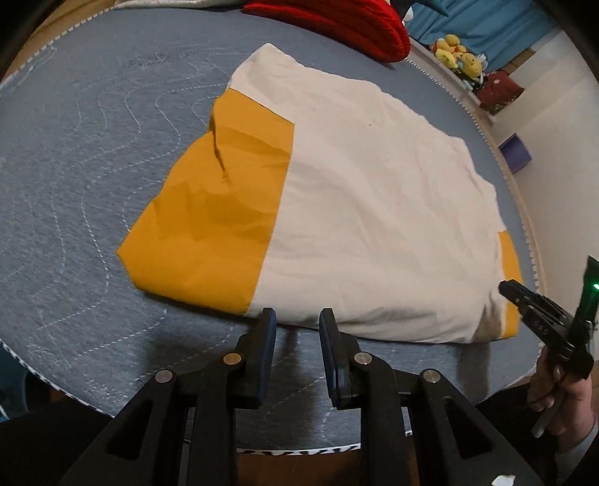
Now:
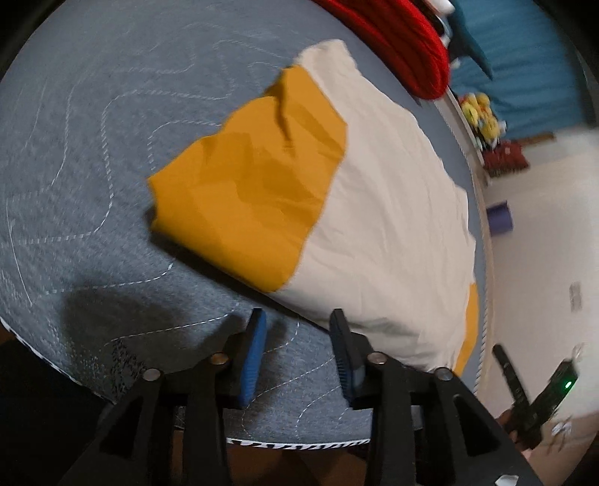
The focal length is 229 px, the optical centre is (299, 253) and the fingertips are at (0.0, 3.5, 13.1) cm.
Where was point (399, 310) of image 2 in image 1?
[400, 294]
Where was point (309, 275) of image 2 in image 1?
[274, 290]
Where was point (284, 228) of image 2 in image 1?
[241, 253]
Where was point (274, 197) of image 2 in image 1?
[226, 227]
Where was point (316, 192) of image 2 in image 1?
[265, 208]
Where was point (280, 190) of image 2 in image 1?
[230, 219]
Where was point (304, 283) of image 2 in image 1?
[271, 299]
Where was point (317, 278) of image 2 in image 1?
[285, 290]
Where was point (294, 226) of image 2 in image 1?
[250, 248]
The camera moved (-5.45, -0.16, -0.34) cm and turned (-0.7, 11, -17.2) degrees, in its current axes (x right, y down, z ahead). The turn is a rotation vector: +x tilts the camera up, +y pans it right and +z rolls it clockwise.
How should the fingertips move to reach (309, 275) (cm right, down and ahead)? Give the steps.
In image 1: (274, 290)
Lens distortion: small
Corrected for the turn = (274, 290) rotated by (0.7, -11, 17.2) degrees = (219, 273)
Disparity in x = 219 - 309 = -90 px
Pixels from centre = 219 - 299 = -80 px
Depth = (focal length × move right - pixels from centre × move ahead) / disparity = (229 × (-5.45) - (-80) × (-0.34)) / (-90) = (-1248.05 - 27.2) / (-90) = -1275.25 / (-90) = 14.2 cm
Right of the camera = (x - centre x) × depth / focal length = (309 - 299) × 14.2 / 229 = 0.6 cm
Down from the camera = (y - centre y) × depth / focal length = (275 - 253) × 14.2 / 229 = 1.4 cm
Offset = (right, down, depth) - fingertips = (0.6, 1.4, 14.2) - (0.0, 3.5, 13.1) = (0.6, -2.1, 1.1) cm
Between the fingers? no
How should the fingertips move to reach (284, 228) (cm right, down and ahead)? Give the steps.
In image 1: (241, 253)
Lens distortion: small
Corrected for the turn = (241, 253) rotated by (0.7, -11, 17.2) degrees = (195, 225)
Disparity in x = 195 - 284 = -89 px
Pixels from centre = 195 - 299 = -104 px
Depth = (focal length × move right - pixels from centre × move ahead) / disparity = (229 × (-5.45) - (-104) × (-0.34)) / (-89) = (-1248.05 - 35.36) / (-89) = -1283.41 / (-89) = 14.4 cm
Right of the camera = (x - centre x) × depth / focal length = (284 - 299) × 14.4 / 229 = -0.9 cm
Down from the camera = (y - centre y) × depth / focal length = (228 - 253) × 14.4 / 229 = -1.6 cm
Offset = (right, down, depth) - fingertips = (-0.9, -1.6, 14.4) - (0.0, 3.5, 13.1) = (-0.9, -5.1, 1.3) cm
Between the fingers? no
